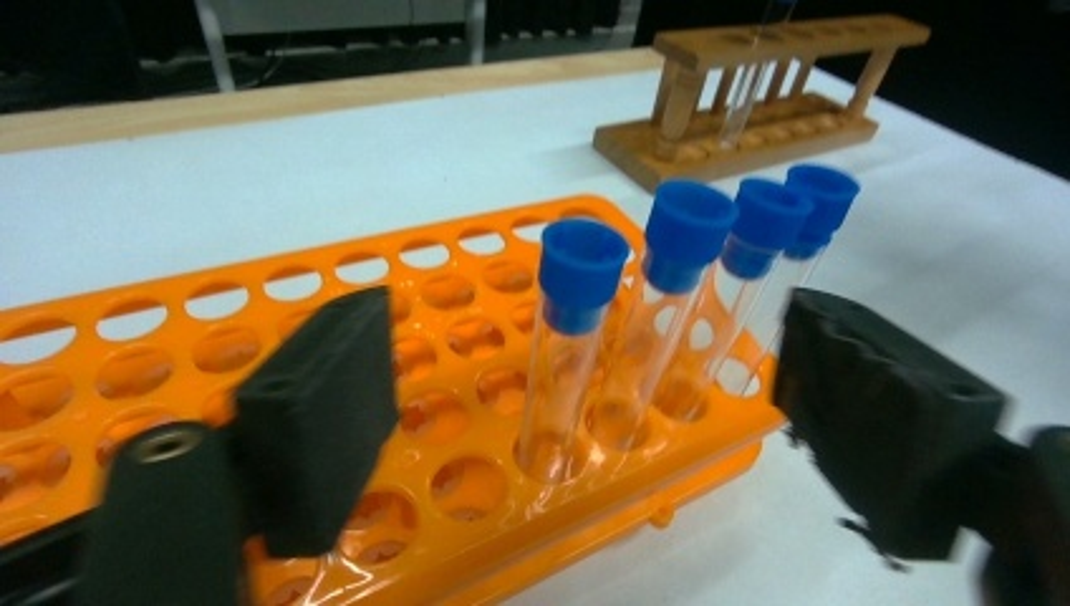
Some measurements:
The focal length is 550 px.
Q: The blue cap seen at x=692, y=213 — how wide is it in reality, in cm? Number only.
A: 1.4
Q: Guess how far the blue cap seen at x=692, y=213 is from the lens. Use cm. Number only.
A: 10.7
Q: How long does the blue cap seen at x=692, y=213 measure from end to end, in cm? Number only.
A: 2.3
